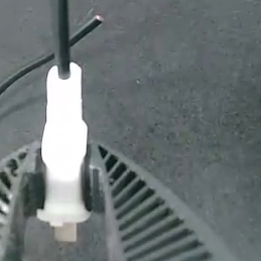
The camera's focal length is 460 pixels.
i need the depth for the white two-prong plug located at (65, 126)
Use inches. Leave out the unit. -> 4.9
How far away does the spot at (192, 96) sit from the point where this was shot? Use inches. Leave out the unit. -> 8.9
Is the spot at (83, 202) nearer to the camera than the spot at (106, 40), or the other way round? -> spot at (83, 202)
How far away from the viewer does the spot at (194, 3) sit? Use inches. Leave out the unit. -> 9.8
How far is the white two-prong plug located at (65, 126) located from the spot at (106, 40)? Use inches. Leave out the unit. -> 5.9
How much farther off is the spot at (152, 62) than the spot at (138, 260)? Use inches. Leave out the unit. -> 6.1
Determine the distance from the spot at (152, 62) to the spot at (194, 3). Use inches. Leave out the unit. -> 1.6
